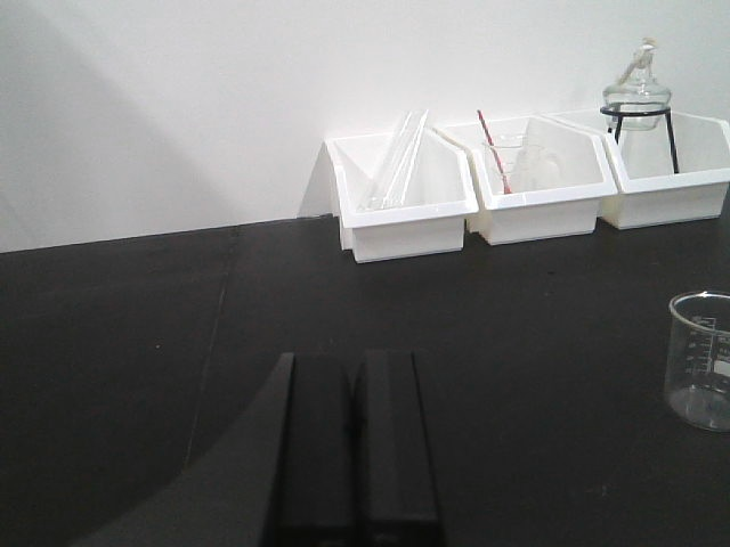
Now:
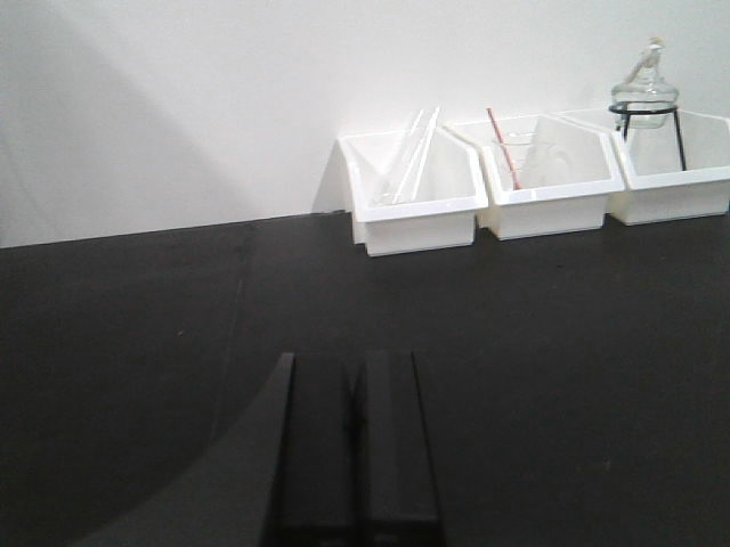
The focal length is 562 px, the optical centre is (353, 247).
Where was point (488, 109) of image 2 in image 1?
[478, 111]
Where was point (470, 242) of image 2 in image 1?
[459, 247]
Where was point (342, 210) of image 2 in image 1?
[330, 214]
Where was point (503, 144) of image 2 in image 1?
[493, 146]
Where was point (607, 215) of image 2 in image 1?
[599, 220]
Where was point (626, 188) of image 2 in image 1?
[618, 192]
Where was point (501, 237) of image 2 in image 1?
[491, 242]
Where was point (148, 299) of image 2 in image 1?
[126, 308]
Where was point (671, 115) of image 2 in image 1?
[663, 117]
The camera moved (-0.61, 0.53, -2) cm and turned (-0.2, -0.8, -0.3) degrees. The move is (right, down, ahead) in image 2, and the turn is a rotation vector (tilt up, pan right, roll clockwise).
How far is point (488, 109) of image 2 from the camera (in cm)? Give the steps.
In image 1: (478, 111)
Lens distortion: small
Without the rotation = (478, 111) rotated by (0.2, 0.8, 0.3) degrees = (487, 109)
Shift in x = 487 - 488 = -1 px, too small to triangulate
Depth by eye ~ 82.9 cm
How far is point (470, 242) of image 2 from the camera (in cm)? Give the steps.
In image 1: (459, 247)
Lens distortion: small
Without the rotation = (459, 247) rotated by (0.2, 0.8, 0.3) degrees = (467, 246)
Shift in y = 246 - 242 = 4 px, too small to triangulate
Depth by eye ~ 67.5 cm
